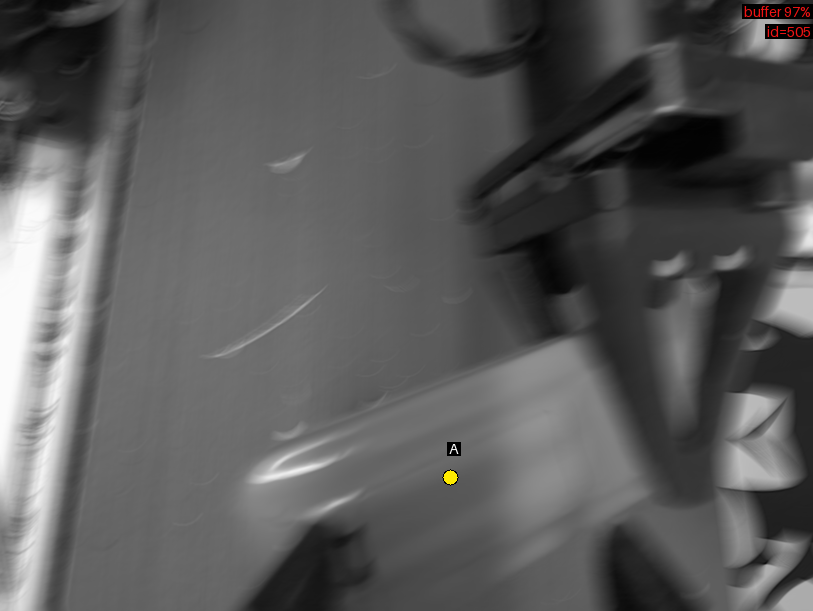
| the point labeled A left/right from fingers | left 0.004 m |
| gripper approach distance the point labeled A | 0.015 m |
